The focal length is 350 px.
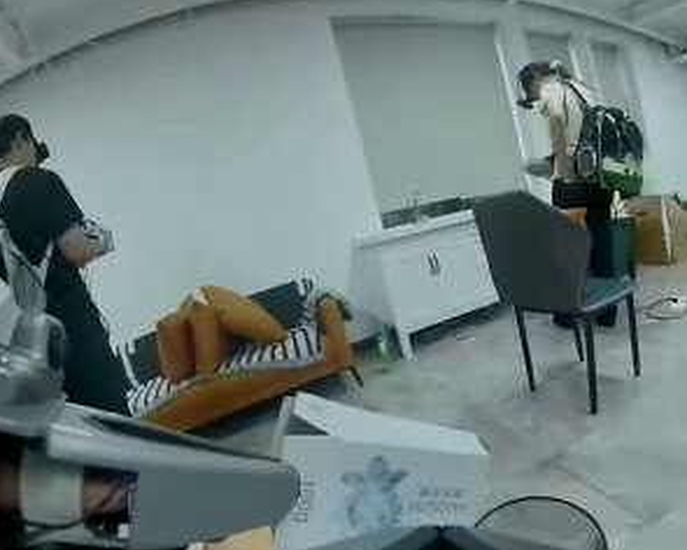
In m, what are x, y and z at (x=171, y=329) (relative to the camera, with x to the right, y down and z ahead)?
(-0.879, 0.246, 1.783)

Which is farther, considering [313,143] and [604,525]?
[313,143]

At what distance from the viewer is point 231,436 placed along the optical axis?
181.9 centimetres

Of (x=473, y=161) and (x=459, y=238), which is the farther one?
(x=473, y=161)

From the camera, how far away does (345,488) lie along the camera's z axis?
0.490 ft

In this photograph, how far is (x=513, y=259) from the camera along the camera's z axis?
1076 millimetres

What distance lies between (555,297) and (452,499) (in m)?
1.000

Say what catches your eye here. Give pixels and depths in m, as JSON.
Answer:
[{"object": "bin", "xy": [543, 523], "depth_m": 0.479}]

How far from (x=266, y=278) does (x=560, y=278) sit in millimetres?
1919

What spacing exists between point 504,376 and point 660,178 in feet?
11.911

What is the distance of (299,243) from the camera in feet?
8.171

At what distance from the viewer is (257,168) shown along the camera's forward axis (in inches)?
95.75

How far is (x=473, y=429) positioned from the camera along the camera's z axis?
114.5 cm

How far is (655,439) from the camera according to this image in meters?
0.700

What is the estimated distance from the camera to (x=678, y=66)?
311.3cm

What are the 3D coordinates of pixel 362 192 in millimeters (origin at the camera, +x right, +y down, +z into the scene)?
(120, -589, 2567)

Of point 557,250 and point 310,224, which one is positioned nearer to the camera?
point 557,250

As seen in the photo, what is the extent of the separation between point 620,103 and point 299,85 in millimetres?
3444
